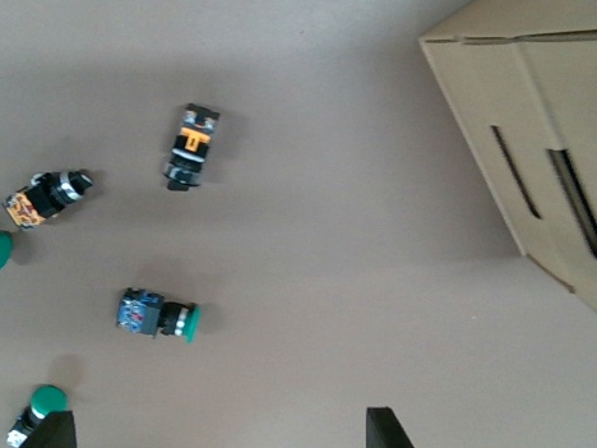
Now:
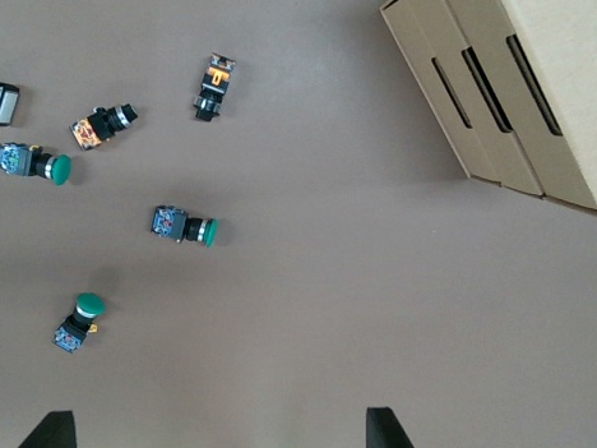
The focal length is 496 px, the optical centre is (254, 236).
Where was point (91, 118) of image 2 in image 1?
[29, 192]
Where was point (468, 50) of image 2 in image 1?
[561, 152]
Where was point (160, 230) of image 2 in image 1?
[127, 324]
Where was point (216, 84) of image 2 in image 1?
[192, 150]
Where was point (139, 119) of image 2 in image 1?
[94, 186]
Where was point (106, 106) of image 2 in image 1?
[51, 170]
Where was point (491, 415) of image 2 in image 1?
out of view
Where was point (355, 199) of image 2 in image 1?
[375, 280]
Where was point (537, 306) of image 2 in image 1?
[594, 398]
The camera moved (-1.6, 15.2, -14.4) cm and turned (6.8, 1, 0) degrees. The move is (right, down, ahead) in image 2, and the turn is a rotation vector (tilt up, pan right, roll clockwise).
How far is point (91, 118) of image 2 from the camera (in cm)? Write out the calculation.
Same point in image 1: (29, 192)
Lens distortion: small
Corrected for the turn = (29, 192) rotated by (-6.8, -1, 0) degrees = (19, 251)
Disparity in y = 251 - 118 = 133 px
Pixels from centre = 251 - 236 = 15 px
Depth = (focal length × move down - pixels from centre × move ahead) / disparity = (496 × 15.2 - 15 × (-14.4)) / 133 = (7539.2 - (-216)) / 133 = 7755.2 / 133 = 58.3 cm
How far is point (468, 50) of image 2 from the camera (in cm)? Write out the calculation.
Same point in image 1: (561, 152)
Lens distortion: small
Corrected for the turn = (561, 152) rotated by (-6.8, -1, 0) degrees = (545, 212)
Disparity in y = 212 - 50 = 162 px
Pixels from centre = 212 - 236 = -24 px
Depth = (focal length × move down - pixels from centre × move ahead) / disparity = (496 × 15.2 - (-24) × (-14.4)) / 162 = (7539.2 - 345.6) / 162 = 7193.6 / 162 = 44.4 cm
